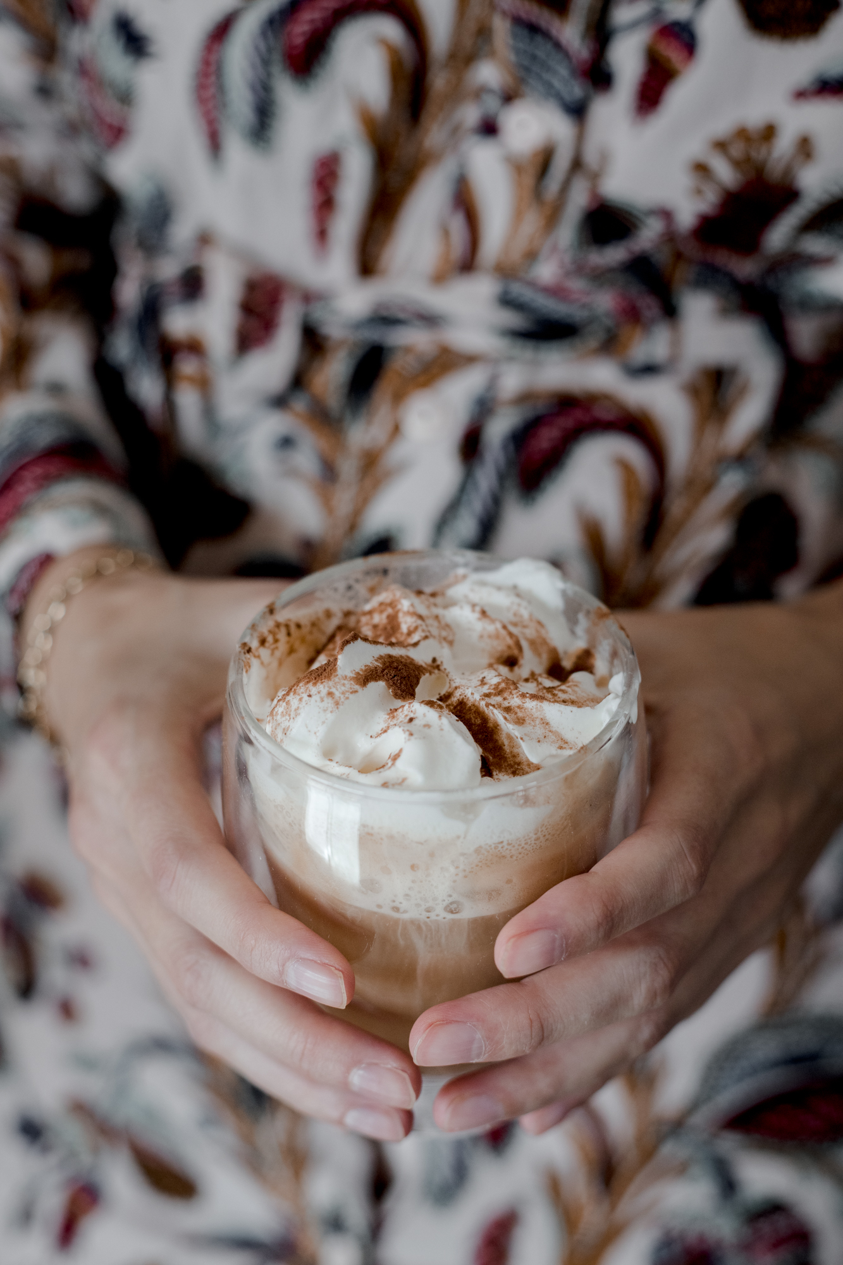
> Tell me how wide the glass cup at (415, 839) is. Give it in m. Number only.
0.080
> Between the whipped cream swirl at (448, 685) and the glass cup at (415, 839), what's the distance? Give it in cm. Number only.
3.7
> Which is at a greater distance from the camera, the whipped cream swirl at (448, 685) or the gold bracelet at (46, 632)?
gold bracelet
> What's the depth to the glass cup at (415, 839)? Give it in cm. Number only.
25.5
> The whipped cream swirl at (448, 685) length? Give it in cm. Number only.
6.4
